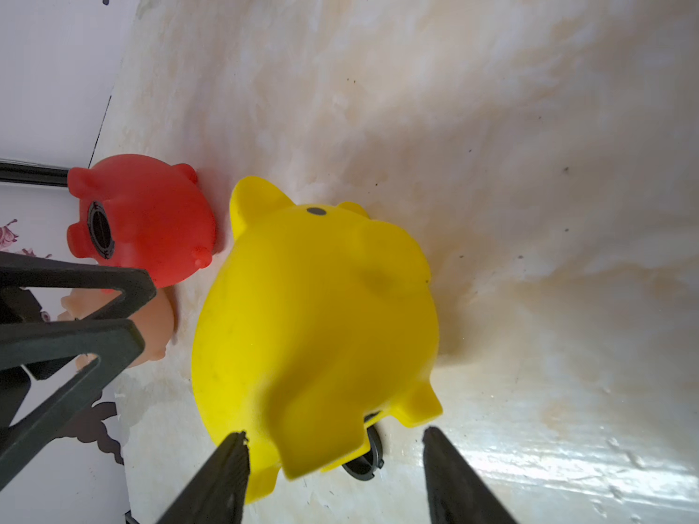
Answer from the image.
From the tips of the fingers, how far forward along the approach axis is the yellow piggy bank @ (x=314, y=316)?
-> 0.8 inches
am I lined up on the yellow piggy bank @ (x=314, y=316) to within 0.7 inches
a. Yes
b. No
-> b
